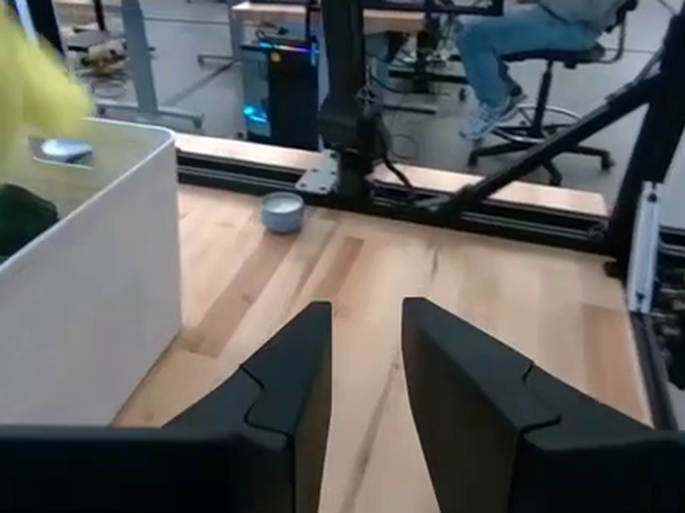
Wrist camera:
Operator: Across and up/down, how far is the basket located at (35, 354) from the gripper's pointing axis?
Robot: Left by 19.5 cm, down by 14.5 cm
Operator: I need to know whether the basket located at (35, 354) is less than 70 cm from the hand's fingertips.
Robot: Yes
